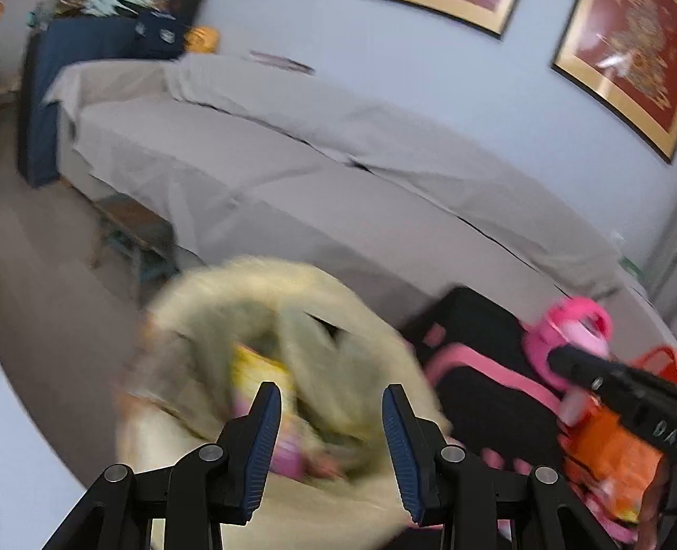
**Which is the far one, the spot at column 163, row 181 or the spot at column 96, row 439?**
the spot at column 163, row 181

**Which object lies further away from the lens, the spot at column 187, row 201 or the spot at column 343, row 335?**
the spot at column 187, row 201

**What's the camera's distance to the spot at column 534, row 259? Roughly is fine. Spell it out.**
one hundred two centimetres

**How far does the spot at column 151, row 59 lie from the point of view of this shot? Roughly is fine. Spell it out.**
one hundred eighteen centimetres

